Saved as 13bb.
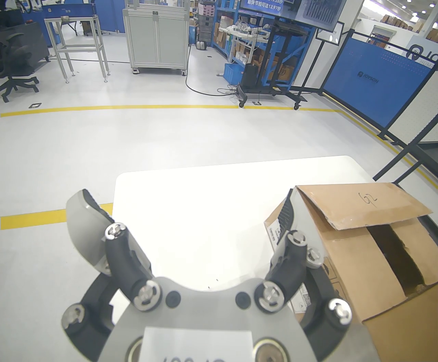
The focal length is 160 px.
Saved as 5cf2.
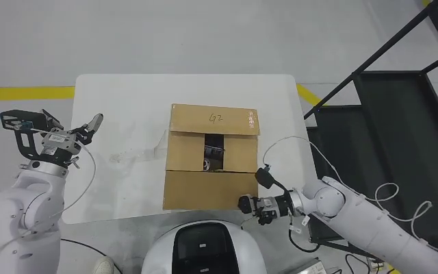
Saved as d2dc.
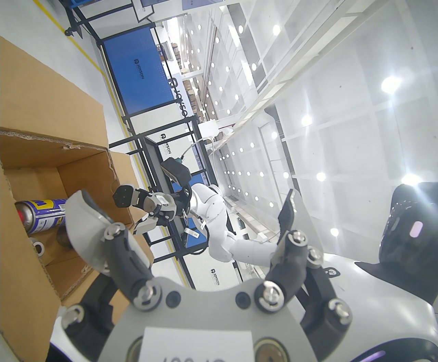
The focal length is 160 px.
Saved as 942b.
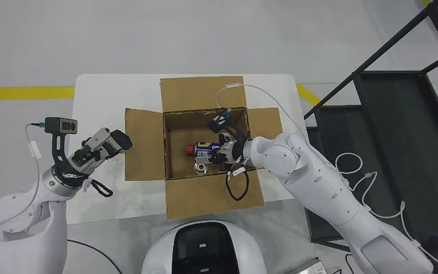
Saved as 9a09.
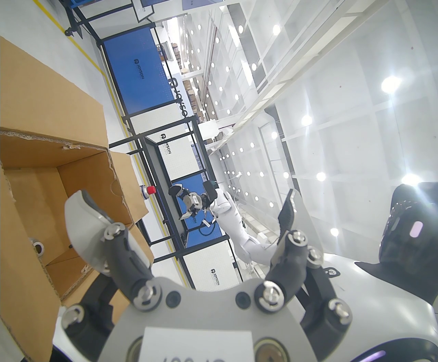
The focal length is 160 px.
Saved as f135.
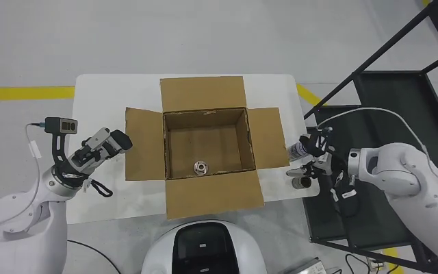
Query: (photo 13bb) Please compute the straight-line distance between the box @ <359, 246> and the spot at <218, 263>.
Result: 0.27 m
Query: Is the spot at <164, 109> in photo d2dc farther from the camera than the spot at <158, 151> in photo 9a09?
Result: Yes
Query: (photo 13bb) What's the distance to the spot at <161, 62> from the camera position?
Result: 2.73 m
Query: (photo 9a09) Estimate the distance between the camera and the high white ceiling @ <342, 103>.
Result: 3.24 m
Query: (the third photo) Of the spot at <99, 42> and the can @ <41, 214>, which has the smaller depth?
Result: The can @ <41, 214>
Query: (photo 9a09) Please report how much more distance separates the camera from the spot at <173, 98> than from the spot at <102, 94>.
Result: 0.61 m
